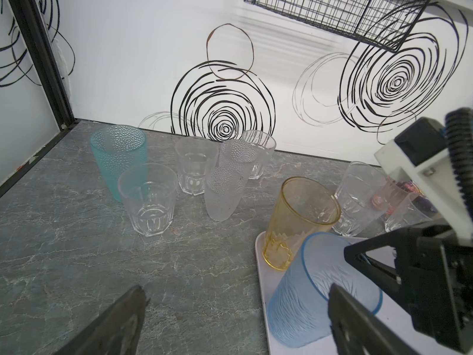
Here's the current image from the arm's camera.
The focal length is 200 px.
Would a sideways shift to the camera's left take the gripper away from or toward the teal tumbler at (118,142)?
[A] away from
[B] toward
B
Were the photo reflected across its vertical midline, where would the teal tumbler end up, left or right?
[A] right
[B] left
A
